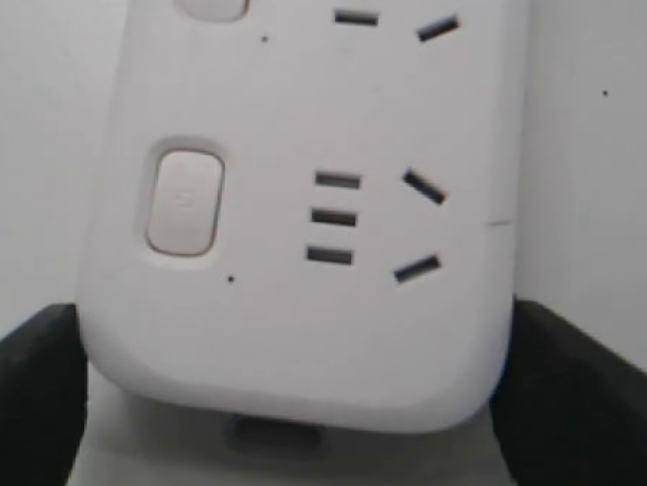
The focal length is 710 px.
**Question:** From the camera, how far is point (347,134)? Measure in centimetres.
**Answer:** Approx. 11.3 centimeters.

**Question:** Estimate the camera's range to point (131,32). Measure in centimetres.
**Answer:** Approx. 11.6 centimeters.

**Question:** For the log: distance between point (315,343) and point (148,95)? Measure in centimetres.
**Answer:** Approx. 4.8 centimeters.

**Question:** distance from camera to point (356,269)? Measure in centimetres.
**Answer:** Approx. 10.9 centimeters.

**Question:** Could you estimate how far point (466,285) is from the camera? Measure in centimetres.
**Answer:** Approx. 11.0 centimeters.

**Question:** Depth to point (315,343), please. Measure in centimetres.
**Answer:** Approx. 10.8 centimeters.

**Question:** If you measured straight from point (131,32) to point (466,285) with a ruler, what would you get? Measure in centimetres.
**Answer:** Approx. 6.8 centimeters.

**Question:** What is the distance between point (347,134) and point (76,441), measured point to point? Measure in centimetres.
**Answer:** Approx. 6.6 centimeters.

